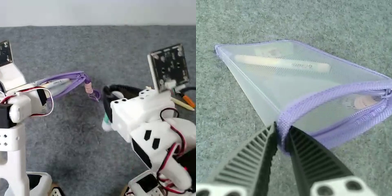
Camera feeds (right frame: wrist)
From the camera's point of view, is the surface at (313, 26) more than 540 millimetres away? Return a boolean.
false

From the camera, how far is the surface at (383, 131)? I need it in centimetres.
approximately 33.2 centimetres

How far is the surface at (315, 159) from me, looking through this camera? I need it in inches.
approximately 3.6 inches

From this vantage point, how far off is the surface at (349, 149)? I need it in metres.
approximately 0.312 metres

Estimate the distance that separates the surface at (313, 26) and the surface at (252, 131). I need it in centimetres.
approximately 21.2 centimetres

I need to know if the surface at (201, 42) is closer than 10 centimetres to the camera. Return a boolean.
false

